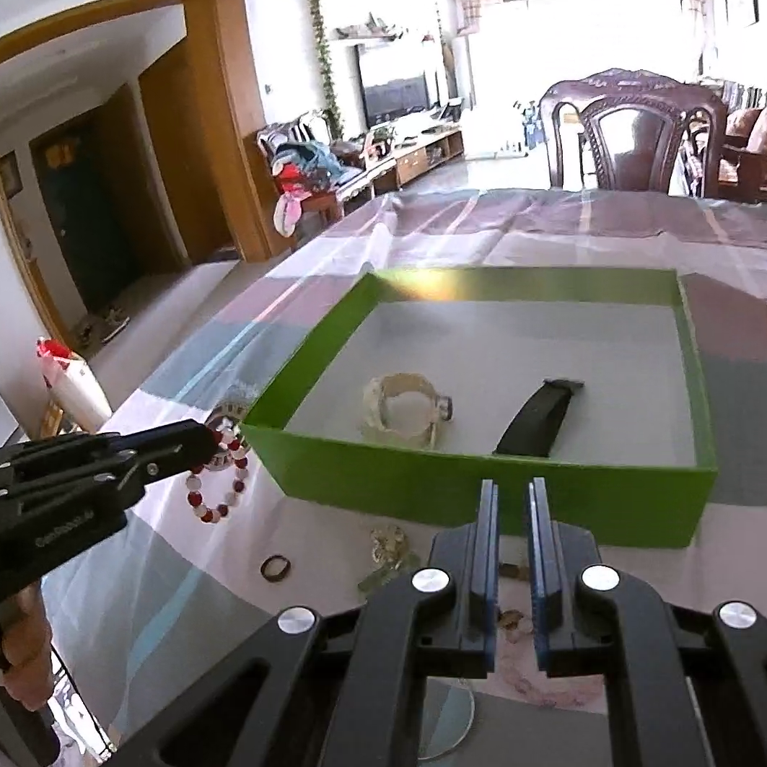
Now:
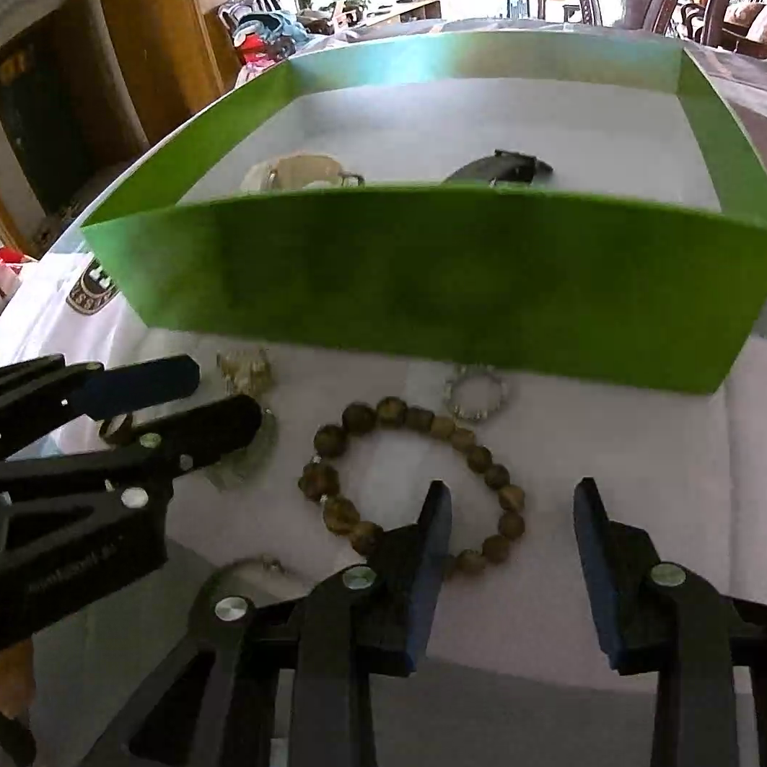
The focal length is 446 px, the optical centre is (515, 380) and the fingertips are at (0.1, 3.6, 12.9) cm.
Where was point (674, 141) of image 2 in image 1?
[671, 346]
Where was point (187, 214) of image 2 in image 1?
[342, 446]
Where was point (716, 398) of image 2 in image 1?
[687, 549]
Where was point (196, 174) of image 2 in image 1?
[313, 379]
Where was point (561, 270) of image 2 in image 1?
[590, 494]
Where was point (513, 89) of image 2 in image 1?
[548, 311]
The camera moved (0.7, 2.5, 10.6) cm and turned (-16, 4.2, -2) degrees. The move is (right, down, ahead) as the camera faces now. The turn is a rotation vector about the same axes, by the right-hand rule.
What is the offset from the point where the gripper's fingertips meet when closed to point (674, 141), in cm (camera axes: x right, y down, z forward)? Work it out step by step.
Same point in image 1: (671, 346)
Lens distortion: too large to triangulate
Depth by eye ≈ 23.8 cm
Right of the camera ≈ 10.0 cm
Down from the camera ≈ -15.1 cm
Offset = (right, down, depth) − fingertips = (10.0, -15.1, 23.8) − (0.1, 3.6, 12.9) = (9.9, -18.7, 10.9) cm
Between the fingers? no
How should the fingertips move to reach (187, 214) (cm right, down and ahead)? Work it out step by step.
Same point in image 1: (342, 446)
Lens distortion: too large to triangulate
Depth by eye ≈ 11.0 cm
Right of the camera ≈ -10.8 cm
Down from the camera ≈ -5.5 cm
Offset = (right, down, depth) − fingertips = (-10.8, -5.5, 11.0) − (0.1, 3.6, 12.9) = (-10.9, -9.1, -1.9) cm
Between the fingers? no
